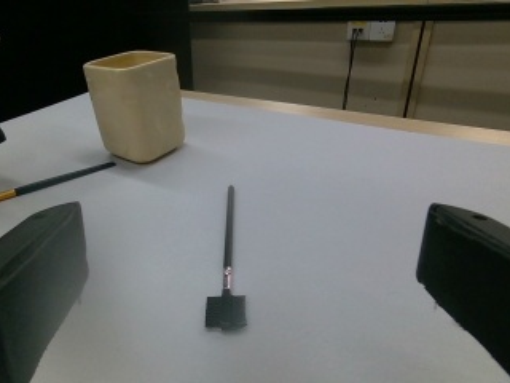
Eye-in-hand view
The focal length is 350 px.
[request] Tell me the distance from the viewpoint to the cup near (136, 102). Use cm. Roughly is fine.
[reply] 36
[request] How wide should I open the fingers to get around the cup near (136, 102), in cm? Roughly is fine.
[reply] 10
